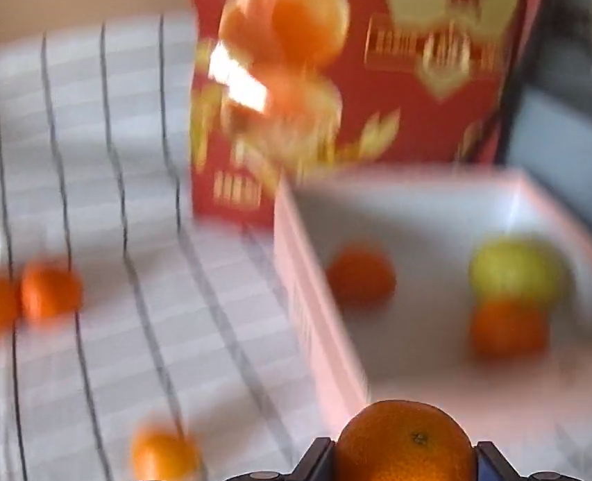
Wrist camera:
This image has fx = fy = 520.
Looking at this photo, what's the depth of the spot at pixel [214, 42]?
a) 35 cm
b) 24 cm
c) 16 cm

a

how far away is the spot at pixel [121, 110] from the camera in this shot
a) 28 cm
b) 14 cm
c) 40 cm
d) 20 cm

c

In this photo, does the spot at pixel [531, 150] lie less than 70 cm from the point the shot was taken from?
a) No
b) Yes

b

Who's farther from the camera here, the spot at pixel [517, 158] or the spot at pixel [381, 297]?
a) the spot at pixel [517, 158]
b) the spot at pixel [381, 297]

a

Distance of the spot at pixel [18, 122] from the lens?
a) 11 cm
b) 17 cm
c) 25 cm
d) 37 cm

d

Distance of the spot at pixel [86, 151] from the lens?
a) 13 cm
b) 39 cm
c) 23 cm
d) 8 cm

b

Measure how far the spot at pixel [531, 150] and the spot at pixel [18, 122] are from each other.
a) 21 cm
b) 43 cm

b

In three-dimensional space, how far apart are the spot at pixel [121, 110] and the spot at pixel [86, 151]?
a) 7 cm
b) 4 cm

b

